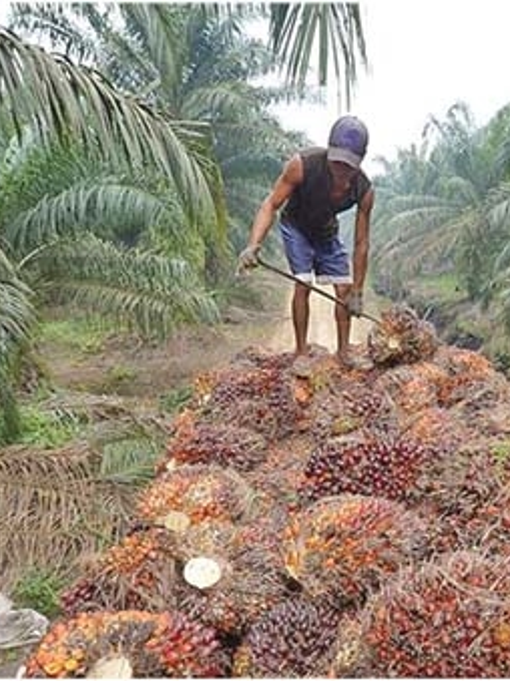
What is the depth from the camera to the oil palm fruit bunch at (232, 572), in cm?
163.0
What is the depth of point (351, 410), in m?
2.951
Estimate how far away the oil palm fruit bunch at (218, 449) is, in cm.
260.7
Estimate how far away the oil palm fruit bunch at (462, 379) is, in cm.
354.3
